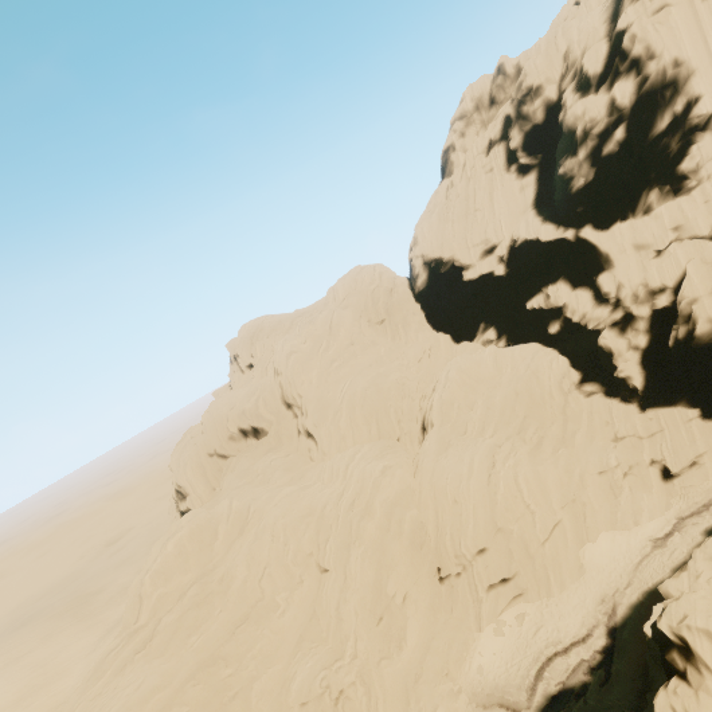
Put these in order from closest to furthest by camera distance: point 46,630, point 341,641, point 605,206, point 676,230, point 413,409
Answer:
point 341,641 → point 676,230 → point 605,206 → point 413,409 → point 46,630

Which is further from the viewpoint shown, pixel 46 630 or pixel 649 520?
pixel 46 630

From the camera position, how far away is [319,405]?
148 ft

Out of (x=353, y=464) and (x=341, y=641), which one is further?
(x=353, y=464)

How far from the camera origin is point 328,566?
102 ft

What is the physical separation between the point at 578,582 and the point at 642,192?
30114mm

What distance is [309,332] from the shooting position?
174 ft

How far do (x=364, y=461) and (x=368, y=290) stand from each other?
26.4 meters

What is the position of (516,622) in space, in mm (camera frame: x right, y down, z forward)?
(11285, 18667, 29606)

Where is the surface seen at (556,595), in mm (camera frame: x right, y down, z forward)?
(14363, 17101, 29956)

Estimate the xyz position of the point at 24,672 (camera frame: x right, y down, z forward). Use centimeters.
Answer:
(-3741, 3590, 5168)

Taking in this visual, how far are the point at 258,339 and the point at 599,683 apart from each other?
50694mm

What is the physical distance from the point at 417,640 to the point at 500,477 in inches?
492

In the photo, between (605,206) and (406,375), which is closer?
(605,206)

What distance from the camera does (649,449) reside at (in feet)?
110

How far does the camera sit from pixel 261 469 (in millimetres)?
44282

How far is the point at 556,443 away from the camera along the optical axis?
35.3 meters

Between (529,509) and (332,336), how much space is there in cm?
2968

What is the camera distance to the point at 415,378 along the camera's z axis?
47844 millimetres

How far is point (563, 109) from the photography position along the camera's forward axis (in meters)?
36.0

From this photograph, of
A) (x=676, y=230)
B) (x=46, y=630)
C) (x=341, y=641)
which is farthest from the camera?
(x=46, y=630)

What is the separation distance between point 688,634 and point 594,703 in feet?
46.3

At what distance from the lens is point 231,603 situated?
101 ft
